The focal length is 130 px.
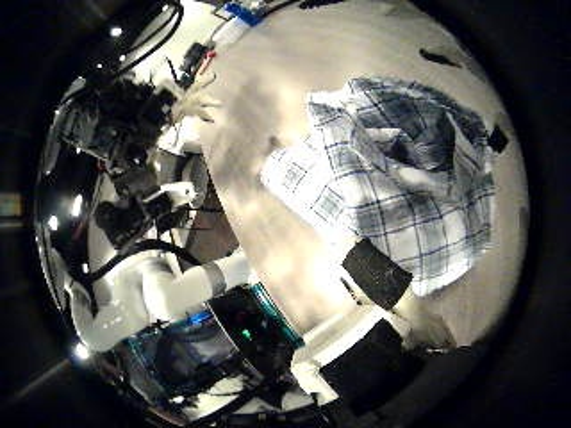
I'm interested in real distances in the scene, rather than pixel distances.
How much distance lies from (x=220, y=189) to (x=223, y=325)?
429 millimetres

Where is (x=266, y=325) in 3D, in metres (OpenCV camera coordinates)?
(-0.047, 0.389, 0.365)

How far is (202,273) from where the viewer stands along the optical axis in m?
0.288

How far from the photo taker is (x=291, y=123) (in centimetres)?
21.9

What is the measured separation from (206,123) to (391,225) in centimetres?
61.4

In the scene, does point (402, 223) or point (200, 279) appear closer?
point (402, 223)

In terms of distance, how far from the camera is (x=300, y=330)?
0.232 meters

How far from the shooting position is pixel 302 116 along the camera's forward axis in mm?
206

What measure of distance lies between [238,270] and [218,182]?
10.19 inches

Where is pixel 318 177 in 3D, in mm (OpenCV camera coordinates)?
(51, -44, 174)

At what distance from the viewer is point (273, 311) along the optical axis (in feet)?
1.276

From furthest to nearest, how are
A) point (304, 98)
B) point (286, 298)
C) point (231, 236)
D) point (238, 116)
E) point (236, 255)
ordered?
point (231, 236)
point (236, 255)
point (238, 116)
point (286, 298)
point (304, 98)

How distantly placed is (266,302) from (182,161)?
1.434 metres

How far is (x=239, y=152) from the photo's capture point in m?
0.303

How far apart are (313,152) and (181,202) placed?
194 millimetres

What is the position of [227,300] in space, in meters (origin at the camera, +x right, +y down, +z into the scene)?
(-0.215, 0.366, 0.461)

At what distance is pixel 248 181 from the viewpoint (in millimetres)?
288

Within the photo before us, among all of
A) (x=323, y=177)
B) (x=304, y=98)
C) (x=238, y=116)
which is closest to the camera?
(x=323, y=177)

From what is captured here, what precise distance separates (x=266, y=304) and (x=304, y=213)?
1.297 ft

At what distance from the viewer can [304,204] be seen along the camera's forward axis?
18.9cm

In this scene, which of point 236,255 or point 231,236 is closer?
point 236,255

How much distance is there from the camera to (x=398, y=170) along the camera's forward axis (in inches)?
4.54

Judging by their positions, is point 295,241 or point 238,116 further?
point 238,116
